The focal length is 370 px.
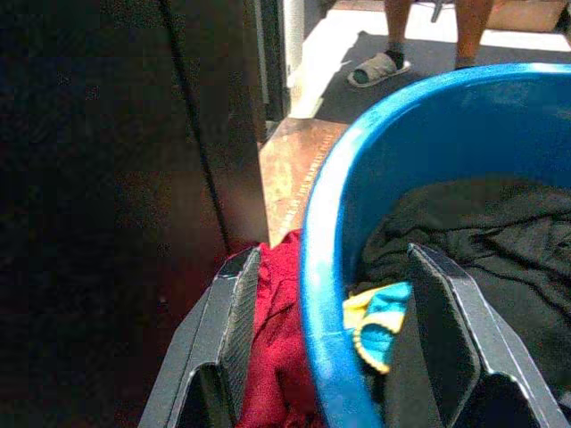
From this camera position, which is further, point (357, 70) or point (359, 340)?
point (357, 70)

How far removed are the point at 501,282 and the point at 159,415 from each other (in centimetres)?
19.1

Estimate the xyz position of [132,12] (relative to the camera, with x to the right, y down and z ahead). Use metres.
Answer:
(-0.069, -0.091, 0.162)

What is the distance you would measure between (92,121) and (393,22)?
48.79 inches

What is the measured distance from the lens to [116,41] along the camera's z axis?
15.8cm

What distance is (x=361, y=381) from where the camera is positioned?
0.345ft

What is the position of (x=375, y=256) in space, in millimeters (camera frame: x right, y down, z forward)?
(57, 27, 235)

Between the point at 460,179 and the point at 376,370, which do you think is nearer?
the point at 376,370

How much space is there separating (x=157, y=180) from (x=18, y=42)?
0.101 m

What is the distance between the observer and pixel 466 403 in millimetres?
70

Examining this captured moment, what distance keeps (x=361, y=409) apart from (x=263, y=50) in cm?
99.1

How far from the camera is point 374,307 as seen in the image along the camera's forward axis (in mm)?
222

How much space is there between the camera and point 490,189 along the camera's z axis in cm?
24.7

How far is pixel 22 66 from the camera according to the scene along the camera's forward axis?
12.1cm

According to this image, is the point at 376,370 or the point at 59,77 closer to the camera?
the point at 59,77

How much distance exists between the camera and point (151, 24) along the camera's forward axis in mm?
177

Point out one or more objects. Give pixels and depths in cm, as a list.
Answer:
- red cloth [277,357]: 27.1 cm

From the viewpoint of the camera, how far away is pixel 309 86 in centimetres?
122.4
